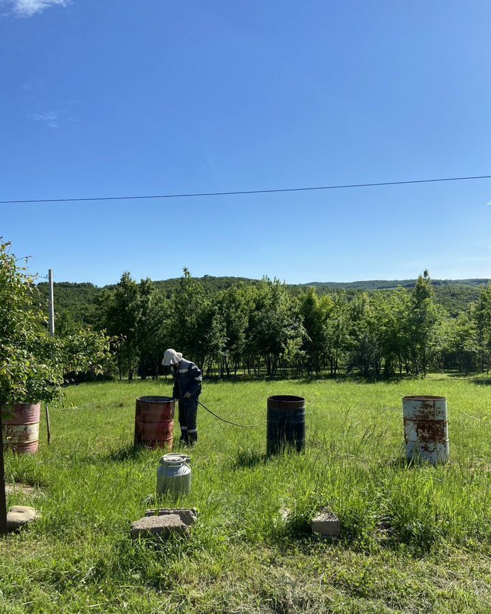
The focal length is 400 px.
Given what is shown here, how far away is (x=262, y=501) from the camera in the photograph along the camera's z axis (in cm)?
412

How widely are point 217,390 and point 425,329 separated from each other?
65.3ft

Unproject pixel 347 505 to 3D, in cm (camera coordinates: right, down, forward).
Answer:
(96, 187, 376)

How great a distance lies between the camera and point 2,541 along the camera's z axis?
3.58 m

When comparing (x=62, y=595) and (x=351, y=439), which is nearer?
(x=62, y=595)

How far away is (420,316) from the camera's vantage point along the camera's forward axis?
31.5 m

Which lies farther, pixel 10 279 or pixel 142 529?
pixel 10 279

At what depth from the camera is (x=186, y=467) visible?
4.46m

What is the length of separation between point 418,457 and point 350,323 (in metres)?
34.4

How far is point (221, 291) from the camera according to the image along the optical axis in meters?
50.4

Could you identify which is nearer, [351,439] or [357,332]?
[351,439]

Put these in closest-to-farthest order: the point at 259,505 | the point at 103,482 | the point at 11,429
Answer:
the point at 259,505 → the point at 103,482 → the point at 11,429

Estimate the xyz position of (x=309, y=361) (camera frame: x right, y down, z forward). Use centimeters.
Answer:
(658, 560, 4109)

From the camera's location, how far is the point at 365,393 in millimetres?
16844

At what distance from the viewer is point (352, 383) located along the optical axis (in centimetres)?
2336

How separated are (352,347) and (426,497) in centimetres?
3064

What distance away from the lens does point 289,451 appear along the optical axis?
241 inches

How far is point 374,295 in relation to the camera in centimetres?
4978

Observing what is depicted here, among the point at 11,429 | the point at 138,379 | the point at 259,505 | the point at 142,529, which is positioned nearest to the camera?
the point at 142,529

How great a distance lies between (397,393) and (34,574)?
1548 cm

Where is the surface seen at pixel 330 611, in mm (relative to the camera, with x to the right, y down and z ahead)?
(575, 2063, 2697)

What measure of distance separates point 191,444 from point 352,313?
3769cm

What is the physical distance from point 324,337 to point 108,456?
33.3m
